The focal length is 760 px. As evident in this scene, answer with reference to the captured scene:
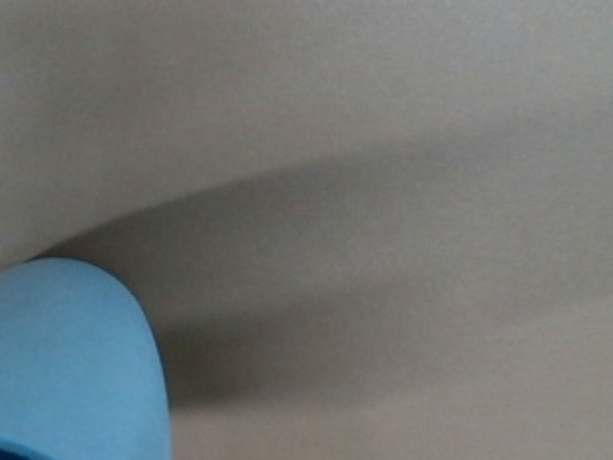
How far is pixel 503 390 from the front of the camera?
252 mm

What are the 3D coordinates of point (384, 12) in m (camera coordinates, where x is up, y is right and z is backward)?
(0.058, 0.020, -0.208)

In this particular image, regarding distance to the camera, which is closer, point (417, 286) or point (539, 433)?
point (417, 286)

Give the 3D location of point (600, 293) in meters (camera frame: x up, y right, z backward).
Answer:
(-0.019, 0.088, -0.244)

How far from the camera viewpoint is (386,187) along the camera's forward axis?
225 mm

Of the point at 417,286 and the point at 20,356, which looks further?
the point at 417,286

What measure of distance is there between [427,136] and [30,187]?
11.5cm

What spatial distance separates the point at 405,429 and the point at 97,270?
113mm

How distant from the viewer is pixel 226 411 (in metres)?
0.246

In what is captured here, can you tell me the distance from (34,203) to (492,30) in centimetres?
13.7

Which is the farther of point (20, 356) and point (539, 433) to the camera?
point (539, 433)

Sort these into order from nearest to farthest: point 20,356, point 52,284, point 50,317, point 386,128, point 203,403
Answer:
point 20,356 < point 50,317 < point 52,284 < point 386,128 < point 203,403

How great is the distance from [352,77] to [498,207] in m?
0.058

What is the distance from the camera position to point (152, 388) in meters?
0.180

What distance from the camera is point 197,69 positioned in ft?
0.682

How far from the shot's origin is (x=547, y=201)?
232mm

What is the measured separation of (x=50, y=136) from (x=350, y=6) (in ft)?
0.298

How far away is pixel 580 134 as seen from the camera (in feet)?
0.741

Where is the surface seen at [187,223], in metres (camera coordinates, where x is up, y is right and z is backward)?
(0.002, -0.035, -0.223)

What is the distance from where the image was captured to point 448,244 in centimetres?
23.3

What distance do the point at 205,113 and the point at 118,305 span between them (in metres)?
0.059

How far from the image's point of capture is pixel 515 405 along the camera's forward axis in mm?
255

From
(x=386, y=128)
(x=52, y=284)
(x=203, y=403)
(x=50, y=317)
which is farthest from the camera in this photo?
(x=203, y=403)
